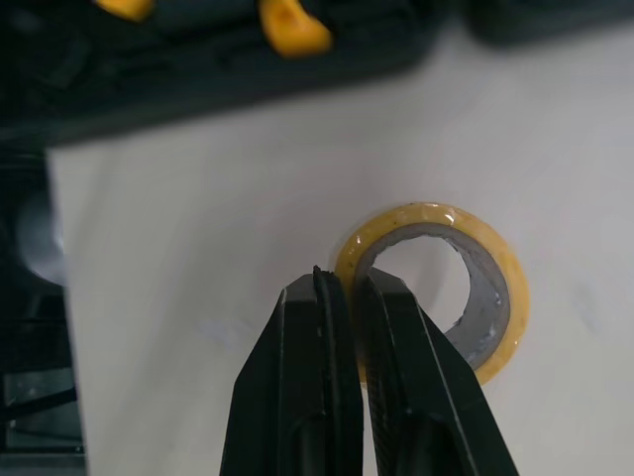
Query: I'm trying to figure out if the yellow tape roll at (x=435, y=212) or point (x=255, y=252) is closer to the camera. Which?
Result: The yellow tape roll at (x=435, y=212).
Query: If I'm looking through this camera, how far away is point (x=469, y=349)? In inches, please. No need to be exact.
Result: 4 inches.
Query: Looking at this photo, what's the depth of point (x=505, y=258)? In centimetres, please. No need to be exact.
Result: 10 centimetres.
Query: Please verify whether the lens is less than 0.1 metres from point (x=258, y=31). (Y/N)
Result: N.
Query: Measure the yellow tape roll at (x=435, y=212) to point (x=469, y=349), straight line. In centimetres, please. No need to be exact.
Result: 3 centimetres.
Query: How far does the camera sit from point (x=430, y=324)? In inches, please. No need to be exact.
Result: 3 inches.
